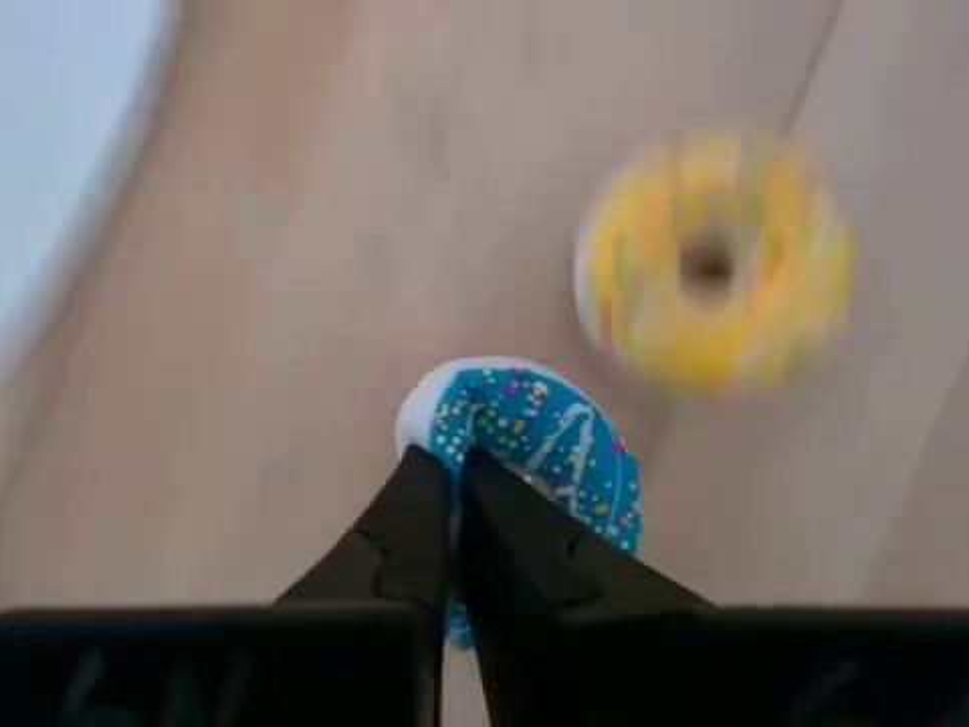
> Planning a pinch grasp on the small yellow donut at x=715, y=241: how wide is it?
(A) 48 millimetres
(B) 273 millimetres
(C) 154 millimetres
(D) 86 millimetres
(A) 48 millimetres
